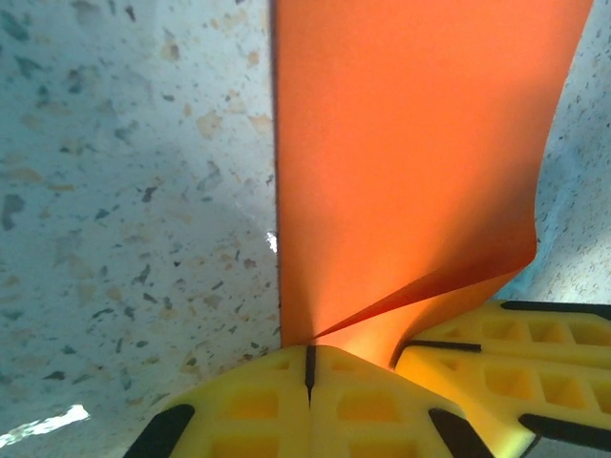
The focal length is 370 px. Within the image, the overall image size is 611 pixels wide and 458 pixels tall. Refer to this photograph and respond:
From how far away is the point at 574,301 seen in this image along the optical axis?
20.0cm

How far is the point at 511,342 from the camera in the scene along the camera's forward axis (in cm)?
10.7

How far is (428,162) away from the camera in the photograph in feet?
0.295

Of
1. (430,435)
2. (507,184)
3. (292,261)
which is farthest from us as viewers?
(507,184)

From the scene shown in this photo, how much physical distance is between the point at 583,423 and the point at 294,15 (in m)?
0.103

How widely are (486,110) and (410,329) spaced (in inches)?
2.58

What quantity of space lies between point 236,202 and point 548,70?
0.312 feet

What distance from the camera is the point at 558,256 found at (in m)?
0.161

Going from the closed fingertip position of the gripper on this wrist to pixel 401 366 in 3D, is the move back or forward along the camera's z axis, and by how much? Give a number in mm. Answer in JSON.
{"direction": "forward", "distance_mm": 21}

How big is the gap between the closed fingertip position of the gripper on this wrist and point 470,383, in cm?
4.2

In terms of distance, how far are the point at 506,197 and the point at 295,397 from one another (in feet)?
0.299

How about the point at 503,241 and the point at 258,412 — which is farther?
the point at 503,241

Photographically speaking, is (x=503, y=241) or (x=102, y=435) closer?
(x=102, y=435)

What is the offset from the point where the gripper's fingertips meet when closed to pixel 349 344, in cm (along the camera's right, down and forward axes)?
(1.1, -0.3, 0.7)

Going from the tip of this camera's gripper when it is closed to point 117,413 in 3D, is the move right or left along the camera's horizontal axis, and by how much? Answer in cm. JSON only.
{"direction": "left", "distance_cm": 3.7}

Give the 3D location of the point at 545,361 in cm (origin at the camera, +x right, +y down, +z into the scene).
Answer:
(6.5, 3.6, 10.0)

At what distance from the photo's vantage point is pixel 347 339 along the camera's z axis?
0.099m

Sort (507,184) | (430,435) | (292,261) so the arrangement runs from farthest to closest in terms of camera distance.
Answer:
1. (507,184)
2. (292,261)
3. (430,435)

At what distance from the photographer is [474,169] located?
101mm

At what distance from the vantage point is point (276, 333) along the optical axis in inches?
3.35

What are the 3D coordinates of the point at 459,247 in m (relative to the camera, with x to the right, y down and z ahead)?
(0.047, 0.006, 0.113)

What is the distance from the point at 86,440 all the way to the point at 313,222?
0.060 m

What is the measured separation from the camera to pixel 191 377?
7.7 centimetres

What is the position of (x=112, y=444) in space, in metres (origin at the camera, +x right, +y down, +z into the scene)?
(-0.038, 0.043, 0.073)

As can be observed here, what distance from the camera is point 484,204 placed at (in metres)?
0.111

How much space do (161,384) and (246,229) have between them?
0.117 feet
